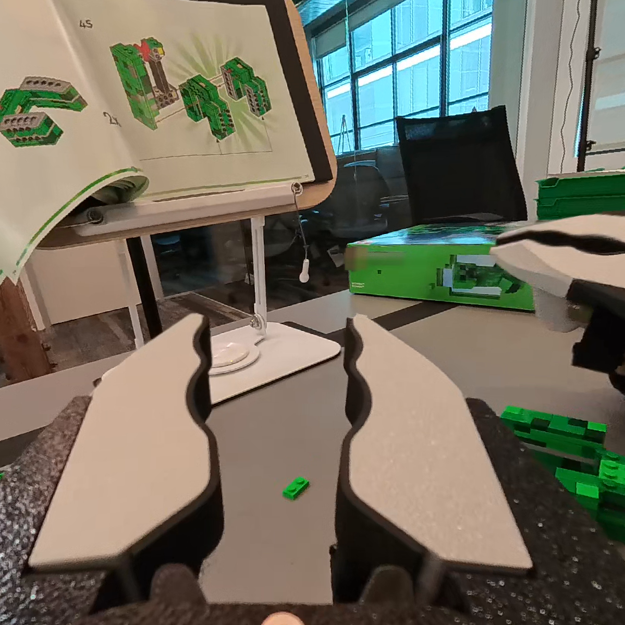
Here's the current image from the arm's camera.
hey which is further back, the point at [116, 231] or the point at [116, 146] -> the point at [116, 231]
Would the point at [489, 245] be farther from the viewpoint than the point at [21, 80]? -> yes
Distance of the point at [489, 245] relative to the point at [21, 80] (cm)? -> 47.0 centimeters
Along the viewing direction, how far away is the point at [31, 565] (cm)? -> 5.5 centimeters
